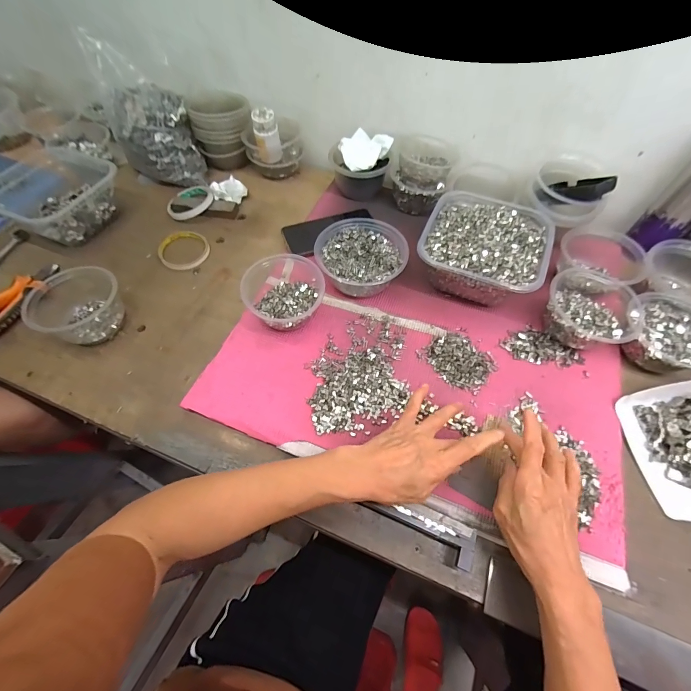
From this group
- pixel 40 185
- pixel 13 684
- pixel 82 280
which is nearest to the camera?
pixel 13 684

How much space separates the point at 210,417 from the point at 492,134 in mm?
623

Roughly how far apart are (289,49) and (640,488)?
0.813 metres

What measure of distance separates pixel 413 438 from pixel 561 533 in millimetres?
152

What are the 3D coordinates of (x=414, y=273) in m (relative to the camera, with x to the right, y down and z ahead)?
(0.108, -0.112, 0.536)

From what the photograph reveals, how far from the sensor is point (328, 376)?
456 mm

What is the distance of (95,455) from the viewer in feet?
2.766

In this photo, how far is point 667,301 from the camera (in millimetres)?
475

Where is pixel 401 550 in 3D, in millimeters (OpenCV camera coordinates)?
(60, 221, 368)

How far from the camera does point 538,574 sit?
0.980 feet

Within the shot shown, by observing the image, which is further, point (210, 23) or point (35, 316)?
point (210, 23)

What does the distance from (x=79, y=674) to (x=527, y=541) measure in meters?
0.338

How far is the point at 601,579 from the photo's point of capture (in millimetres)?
347

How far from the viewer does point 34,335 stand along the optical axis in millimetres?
494

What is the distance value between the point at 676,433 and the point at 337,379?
40.9 cm

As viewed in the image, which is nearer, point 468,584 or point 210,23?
point 468,584

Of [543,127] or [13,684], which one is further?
[543,127]

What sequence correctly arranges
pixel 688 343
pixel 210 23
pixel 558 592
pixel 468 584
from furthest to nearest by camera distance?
1. pixel 210 23
2. pixel 688 343
3. pixel 468 584
4. pixel 558 592

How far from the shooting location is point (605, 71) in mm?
482

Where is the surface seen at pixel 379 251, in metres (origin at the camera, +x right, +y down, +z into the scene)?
(0.052, -0.145, 0.528)

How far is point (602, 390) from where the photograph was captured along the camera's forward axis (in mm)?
447

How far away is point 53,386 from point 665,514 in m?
0.761

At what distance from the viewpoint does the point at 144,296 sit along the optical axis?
0.539 m
